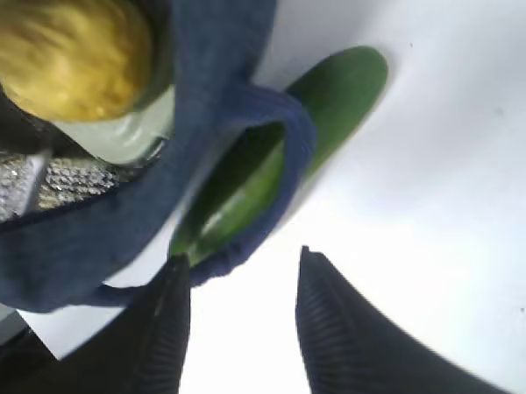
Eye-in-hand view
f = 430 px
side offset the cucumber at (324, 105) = right: 0.048 meters
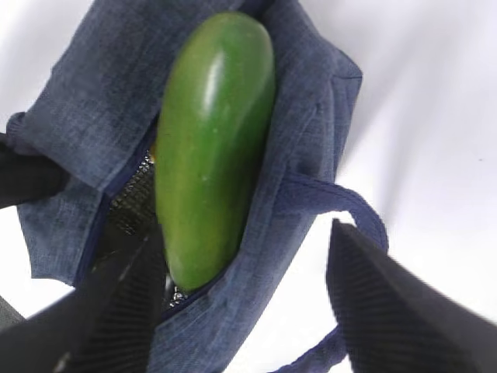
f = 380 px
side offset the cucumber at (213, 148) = left: 0.011 meters
